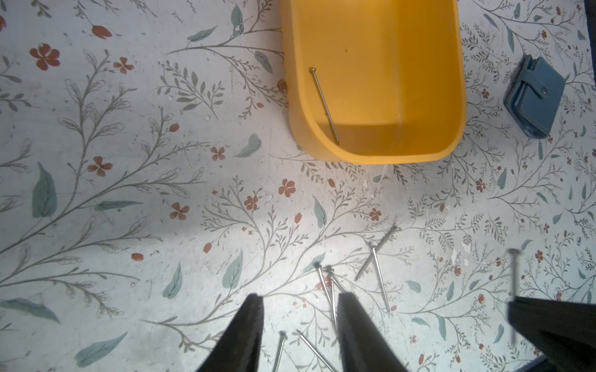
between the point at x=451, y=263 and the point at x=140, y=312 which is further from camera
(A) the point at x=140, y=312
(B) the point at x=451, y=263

B

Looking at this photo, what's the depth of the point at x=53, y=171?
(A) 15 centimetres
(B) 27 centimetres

A

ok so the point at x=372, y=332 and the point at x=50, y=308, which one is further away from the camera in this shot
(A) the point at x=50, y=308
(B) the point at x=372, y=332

A

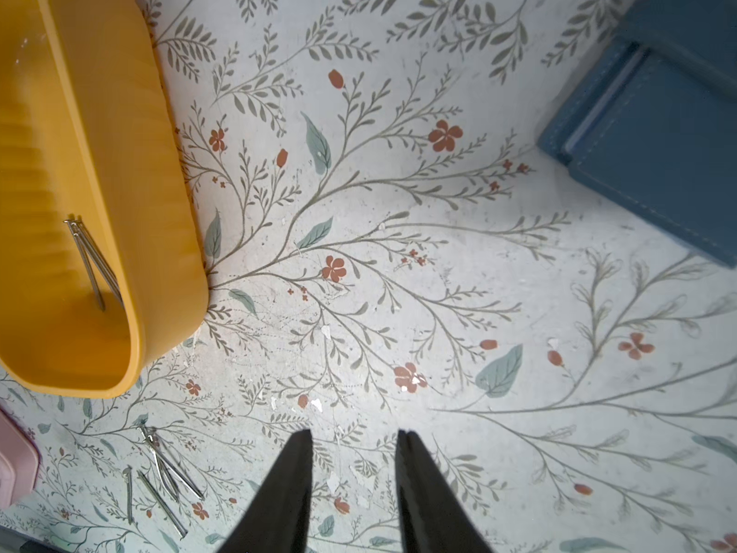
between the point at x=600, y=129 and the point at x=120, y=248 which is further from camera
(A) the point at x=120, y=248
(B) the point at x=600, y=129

A

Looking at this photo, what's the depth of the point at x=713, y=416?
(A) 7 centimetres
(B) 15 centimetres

B

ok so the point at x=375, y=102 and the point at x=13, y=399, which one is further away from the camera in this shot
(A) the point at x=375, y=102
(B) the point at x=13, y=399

B

